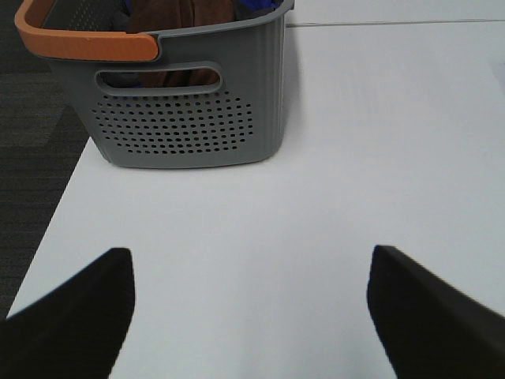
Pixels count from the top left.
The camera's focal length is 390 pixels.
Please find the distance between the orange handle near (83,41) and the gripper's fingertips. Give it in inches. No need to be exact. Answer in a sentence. The Euclidean distance from the gripper fingertips to the orange handle near (83,41) is 11 in.
